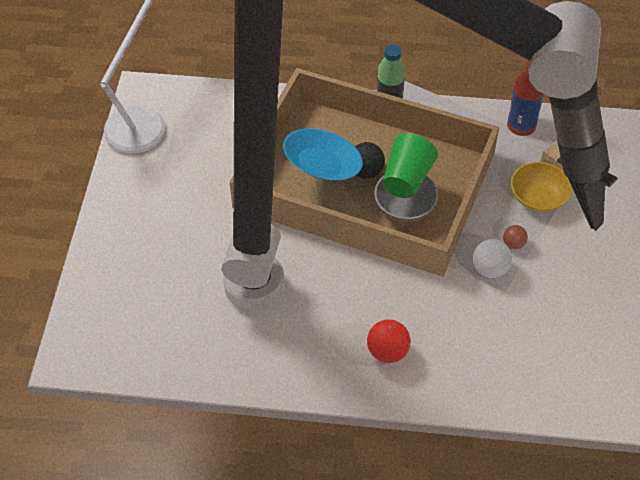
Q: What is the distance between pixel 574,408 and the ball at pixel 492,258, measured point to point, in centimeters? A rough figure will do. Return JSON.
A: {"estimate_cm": 28}
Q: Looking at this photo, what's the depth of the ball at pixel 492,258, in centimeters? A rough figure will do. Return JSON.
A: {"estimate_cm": 183}
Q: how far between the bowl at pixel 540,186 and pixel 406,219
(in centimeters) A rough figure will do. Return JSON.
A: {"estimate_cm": 27}
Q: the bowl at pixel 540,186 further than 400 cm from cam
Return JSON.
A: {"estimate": false}
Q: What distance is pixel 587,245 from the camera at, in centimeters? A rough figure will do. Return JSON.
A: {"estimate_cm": 192}
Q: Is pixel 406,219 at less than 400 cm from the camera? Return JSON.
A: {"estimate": true}
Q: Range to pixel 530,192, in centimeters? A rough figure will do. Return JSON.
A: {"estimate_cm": 199}
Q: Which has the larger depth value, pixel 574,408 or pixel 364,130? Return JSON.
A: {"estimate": "pixel 364,130"}
